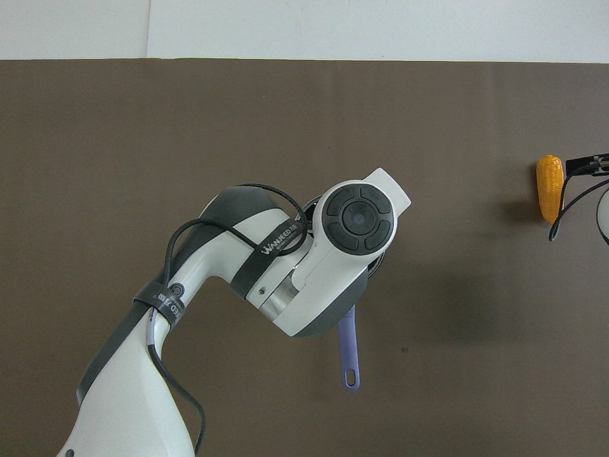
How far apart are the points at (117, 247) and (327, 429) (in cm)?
54.0
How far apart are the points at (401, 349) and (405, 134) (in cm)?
44.1
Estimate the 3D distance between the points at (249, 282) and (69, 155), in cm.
67.4
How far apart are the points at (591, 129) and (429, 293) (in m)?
0.49
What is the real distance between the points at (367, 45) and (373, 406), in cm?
74.7
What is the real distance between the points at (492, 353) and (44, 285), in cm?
88.9
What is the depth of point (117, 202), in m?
0.88
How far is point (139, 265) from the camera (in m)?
0.86
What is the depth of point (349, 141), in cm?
90.4
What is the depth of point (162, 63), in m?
0.92
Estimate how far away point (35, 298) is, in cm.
85.0
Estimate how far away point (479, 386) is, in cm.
84.7
